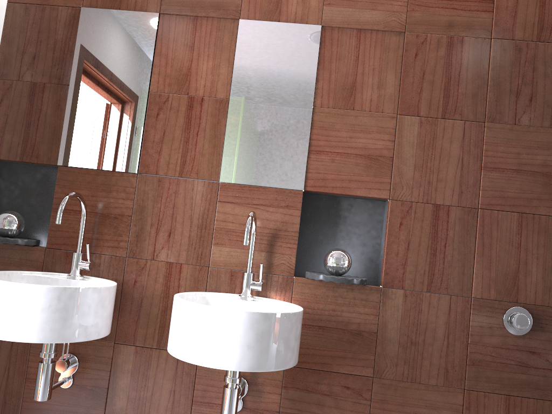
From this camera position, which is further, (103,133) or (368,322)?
(103,133)

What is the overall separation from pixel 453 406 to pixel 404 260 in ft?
1.73

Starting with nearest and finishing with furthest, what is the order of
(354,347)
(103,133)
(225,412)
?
(225,412) → (354,347) → (103,133)

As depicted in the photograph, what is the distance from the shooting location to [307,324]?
1.72m

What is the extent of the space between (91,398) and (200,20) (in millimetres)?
1477

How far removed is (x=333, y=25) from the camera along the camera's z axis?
182cm

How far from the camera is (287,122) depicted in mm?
1789

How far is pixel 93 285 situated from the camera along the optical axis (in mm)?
1706

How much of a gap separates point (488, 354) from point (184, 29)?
1637 mm

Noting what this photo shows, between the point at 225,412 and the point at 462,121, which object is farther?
the point at 462,121

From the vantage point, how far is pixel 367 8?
71.4 inches

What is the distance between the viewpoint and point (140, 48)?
186 centimetres

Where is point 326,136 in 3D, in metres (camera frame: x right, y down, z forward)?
(0.19, -0.26, 1.78)

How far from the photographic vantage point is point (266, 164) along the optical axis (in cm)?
178

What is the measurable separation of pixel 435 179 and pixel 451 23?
59 cm

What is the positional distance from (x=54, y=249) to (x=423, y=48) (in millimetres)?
1582

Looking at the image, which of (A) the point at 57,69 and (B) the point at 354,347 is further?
(A) the point at 57,69

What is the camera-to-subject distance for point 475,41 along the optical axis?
5.82ft

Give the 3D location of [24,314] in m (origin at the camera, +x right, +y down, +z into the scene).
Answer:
(-0.72, 0.31, 1.38)

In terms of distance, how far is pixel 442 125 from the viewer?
69.1 inches

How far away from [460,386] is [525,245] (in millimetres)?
545

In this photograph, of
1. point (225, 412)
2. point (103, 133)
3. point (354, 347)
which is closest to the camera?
point (225, 412)

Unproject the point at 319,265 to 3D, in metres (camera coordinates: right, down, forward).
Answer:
(0.17, 0.23, 1.85)
